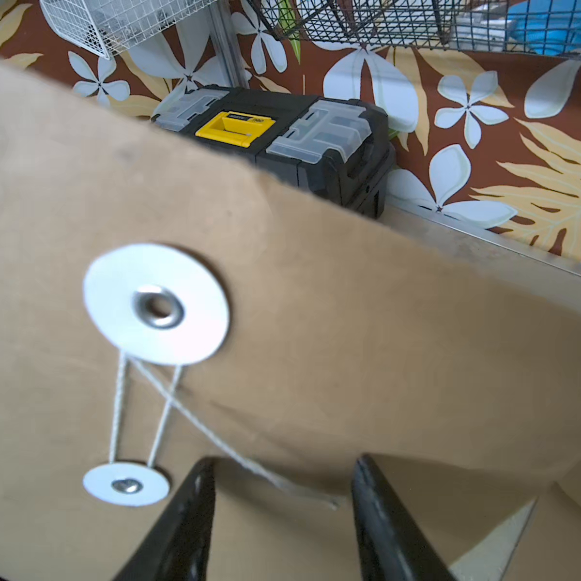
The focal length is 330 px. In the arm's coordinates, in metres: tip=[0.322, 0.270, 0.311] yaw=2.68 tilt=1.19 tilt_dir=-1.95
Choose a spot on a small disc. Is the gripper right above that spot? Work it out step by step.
Small disc: at (123, 482)
Where the gripper would land: (282, 475)
Error right in the picture ≈ -0.046 m
Error up in the picture ≈ -0.003 m
Picture right, in the arm's axes = (cos(yaw), sin(yaw)) = (cos(2.68), sin(2.68)) = (-0.895, 0.445)
Picture up, in the arm's axes = (-sin(yaw), cos(yaw)) = (-0.445, -0.895)
Move = error right × picture right + error up × picture up = -0.046 × (-0.895, 0.445) + (-0.003) × (-0.445, -0.895) = (0.043, -0.018) m
New position = tip + move = (0.322, 0.270) + (0.043, -0.018) = (0.365, 0.252) m
Length of the move = √(0.043² + (-0.018)²) = 0.047 m
Lined up (within 0.02 m)? 0.047 ≥ 0.02, so no
